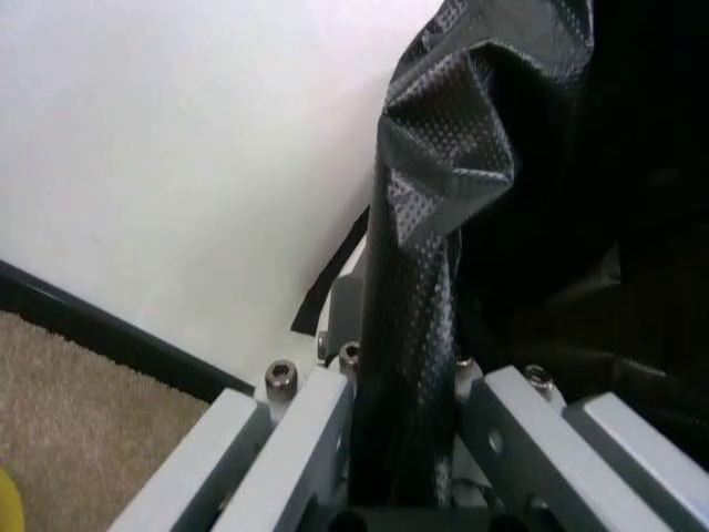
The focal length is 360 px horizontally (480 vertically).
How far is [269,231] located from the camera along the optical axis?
1.277 feet

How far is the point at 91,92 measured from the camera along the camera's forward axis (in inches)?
11.64

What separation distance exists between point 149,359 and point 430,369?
467 mm

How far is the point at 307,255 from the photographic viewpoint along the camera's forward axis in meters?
0.413

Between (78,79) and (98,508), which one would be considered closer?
(78,79)

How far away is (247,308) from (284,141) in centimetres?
17.5

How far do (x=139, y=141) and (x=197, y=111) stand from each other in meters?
0.059

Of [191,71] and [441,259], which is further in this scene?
[191,71]

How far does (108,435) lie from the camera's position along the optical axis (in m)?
0.404

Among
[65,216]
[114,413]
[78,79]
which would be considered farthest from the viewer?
[114,413]

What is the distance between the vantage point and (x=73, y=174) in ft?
1.071

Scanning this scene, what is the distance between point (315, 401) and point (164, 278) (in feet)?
1.241

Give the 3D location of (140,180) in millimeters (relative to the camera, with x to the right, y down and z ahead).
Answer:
(-201, -63, 338)

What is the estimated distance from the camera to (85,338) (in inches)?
16.62

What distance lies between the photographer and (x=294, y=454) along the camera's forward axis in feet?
0.225

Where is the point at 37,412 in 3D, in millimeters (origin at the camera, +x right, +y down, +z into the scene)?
(-326, 112, 368)

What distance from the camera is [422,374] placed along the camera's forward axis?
85 millimetres
